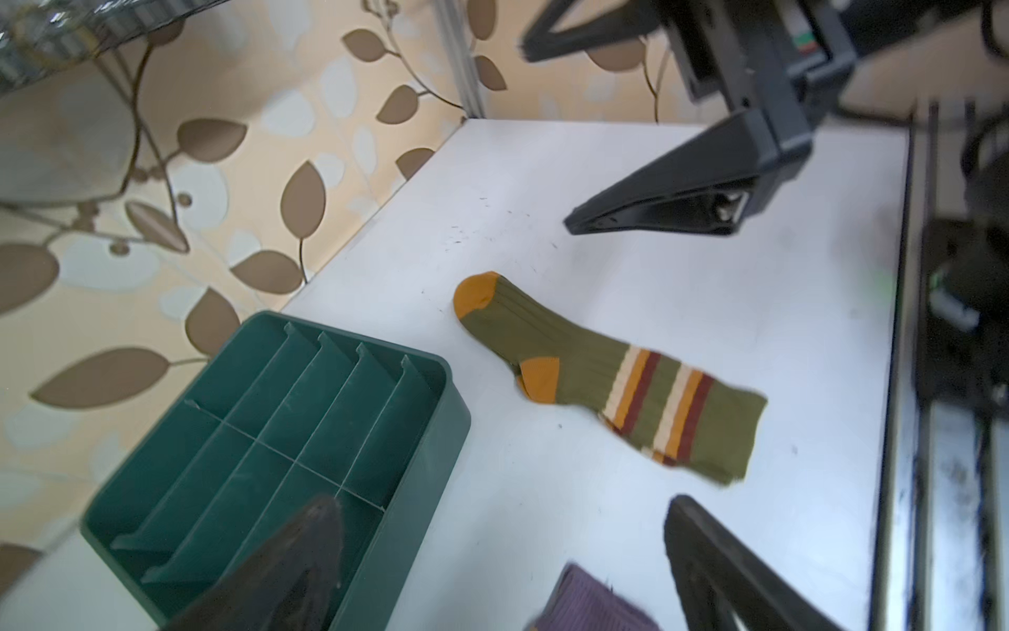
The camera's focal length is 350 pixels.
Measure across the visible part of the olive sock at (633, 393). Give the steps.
Physical size ≈ 31.1 cm
Edges: (455, 311), (752, 448)
Apparent size = √((752 − 455)² + (448 − 311)²) = 327 px
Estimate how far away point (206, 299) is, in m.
0.507
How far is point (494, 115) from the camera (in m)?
0.820
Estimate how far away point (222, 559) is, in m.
0.308
